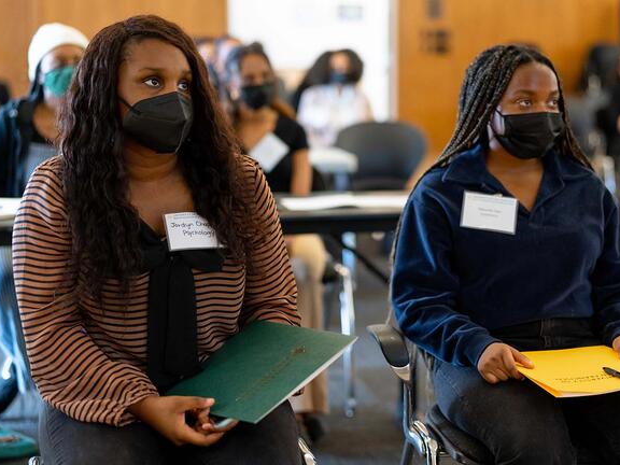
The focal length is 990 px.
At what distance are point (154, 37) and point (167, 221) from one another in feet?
1.24

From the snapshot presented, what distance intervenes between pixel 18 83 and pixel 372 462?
7.98 meters

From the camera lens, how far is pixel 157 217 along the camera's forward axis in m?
2.09

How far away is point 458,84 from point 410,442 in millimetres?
9463

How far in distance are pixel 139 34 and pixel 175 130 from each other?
21 centimetres

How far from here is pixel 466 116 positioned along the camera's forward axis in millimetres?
2533

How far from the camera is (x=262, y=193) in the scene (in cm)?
219

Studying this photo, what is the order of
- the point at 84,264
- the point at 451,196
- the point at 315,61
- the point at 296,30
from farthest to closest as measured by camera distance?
the point at 296,30 → the point at 315,61 → the point at 451,196 → the point at 84,264

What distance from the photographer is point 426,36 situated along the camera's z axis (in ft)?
36.9

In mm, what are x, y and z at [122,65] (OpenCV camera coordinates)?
(-383, -342, 2038)

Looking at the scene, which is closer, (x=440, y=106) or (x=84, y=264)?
(x=84, y=264)

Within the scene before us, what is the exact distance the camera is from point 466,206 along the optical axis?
7.79 ft

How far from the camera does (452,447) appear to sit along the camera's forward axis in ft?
6.98

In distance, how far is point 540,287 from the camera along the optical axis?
7.68ft

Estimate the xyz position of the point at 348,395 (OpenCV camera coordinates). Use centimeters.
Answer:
(15, 63, 383)

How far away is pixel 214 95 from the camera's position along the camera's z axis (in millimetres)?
2176

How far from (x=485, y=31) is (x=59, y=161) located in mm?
10093

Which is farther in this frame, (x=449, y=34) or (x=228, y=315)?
(x=449, y=34)

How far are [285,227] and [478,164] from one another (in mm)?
939

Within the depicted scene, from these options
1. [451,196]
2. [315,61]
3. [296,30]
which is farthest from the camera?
[296,30]

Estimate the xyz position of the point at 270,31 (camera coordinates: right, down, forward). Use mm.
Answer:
(-414, -2120, 10484)

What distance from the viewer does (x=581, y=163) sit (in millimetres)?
2543

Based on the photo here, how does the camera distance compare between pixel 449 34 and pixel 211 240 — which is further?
pixel 449 34
